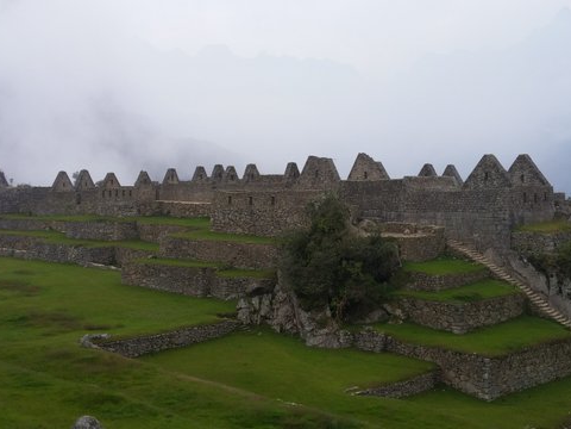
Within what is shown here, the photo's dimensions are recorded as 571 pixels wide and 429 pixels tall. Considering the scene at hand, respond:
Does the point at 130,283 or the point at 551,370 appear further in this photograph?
the point at 130,283

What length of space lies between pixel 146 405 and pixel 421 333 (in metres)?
10.7

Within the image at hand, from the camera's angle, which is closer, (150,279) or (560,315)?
(560,315)

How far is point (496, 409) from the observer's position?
19.1 m

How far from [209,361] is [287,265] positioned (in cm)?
537

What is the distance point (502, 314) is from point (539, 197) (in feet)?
22.4

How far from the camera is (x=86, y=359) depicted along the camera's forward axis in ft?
59.2

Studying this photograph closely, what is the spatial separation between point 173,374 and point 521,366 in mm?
10402

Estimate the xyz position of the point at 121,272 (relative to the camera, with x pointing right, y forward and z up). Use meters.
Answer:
(-7.50, 32.23, -2.65)

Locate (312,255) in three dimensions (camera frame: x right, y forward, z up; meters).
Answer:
(0.94, 24.62, -1.44)

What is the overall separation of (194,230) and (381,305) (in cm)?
1311

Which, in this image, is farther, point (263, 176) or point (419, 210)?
point (263, 176)

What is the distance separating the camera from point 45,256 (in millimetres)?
40079

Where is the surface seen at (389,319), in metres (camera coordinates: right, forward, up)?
(3.56, 23.96, -3.60)

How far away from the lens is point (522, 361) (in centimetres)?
2088

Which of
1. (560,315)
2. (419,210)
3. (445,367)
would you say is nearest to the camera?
(445,367)

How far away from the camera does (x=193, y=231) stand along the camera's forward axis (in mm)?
33860

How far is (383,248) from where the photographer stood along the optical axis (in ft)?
81.0

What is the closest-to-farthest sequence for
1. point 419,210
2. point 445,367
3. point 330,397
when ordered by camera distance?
point 330,397 < point 445,367 < point 419,210

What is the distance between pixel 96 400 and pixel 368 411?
6.25m

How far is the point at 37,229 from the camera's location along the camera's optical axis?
4761 centimetres

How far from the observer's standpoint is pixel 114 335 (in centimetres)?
2108

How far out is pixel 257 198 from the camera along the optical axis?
103 feet
